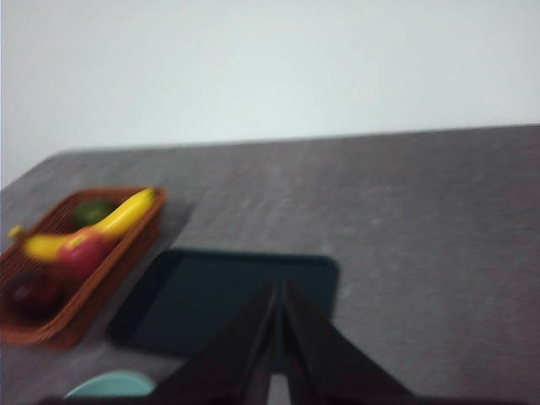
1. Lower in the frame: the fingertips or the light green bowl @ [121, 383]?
The light green bowl @ [121, 383]
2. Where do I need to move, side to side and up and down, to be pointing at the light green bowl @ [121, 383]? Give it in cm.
Left by 14.6 centimeters and down by 21.6 centimeters
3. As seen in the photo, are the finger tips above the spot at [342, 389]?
Yes
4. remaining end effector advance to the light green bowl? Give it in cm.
16.7 centimeters
